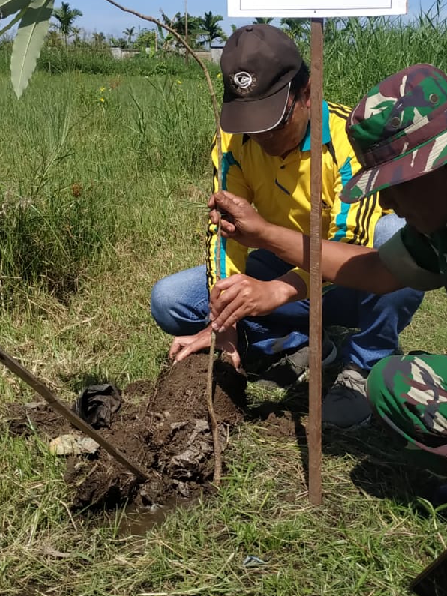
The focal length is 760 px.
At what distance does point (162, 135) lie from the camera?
20.5 feet

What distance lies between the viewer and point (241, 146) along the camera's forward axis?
8.94 feet

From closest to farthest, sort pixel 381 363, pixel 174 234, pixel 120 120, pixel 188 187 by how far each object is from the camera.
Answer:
pixel 381 363, pixel 174 234, pixel 188 187, pixel 120 120

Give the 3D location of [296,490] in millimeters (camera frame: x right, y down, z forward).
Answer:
(229, 585, 2398)

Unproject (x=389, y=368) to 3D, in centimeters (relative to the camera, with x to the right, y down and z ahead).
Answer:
(45, 19, 206)

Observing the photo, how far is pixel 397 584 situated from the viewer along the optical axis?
6.46 ft

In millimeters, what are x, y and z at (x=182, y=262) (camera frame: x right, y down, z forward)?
(-224, -209, 4274)

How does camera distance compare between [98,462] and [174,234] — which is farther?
[174,234]

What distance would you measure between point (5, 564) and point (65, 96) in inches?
256

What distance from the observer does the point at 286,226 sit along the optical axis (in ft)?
9.20

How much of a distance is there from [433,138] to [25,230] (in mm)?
2536

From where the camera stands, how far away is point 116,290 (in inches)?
152

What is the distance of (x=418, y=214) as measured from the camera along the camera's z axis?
1646 mm

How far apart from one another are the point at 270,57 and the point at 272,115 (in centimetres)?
18

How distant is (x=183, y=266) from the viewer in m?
4.22

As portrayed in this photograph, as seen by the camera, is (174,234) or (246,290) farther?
(174,234)

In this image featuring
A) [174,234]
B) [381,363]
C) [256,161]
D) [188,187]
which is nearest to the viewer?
[381,363]

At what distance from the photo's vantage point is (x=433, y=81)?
1584mm

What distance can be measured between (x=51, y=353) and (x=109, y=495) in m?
1.06

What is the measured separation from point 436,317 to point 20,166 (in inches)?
91.1

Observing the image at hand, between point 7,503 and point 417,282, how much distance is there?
4.34 feet

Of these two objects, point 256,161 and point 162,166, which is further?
point 162,166

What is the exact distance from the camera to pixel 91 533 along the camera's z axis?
2.22 metres
